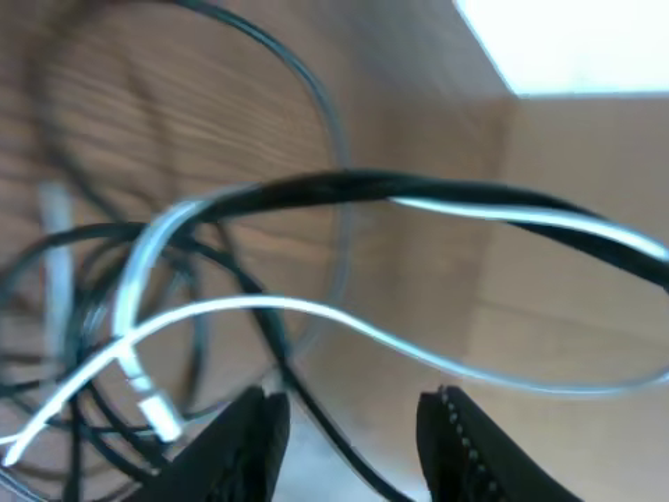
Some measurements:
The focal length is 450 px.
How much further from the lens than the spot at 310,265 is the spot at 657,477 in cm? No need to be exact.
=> 29
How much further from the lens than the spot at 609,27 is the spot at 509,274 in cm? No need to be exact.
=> 29
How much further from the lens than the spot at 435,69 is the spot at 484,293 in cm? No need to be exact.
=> 32
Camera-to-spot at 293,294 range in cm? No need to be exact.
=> 41
